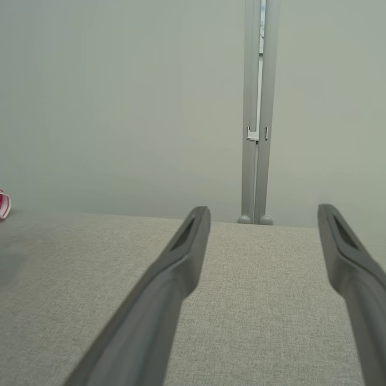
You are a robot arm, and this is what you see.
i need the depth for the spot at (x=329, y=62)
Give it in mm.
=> 602
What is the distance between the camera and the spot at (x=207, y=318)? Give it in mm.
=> 292
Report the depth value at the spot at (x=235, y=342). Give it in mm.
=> 263
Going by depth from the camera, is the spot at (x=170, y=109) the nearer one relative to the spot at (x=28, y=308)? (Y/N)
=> N.
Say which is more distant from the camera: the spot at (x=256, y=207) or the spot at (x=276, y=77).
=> spot at (x=256, y=207)
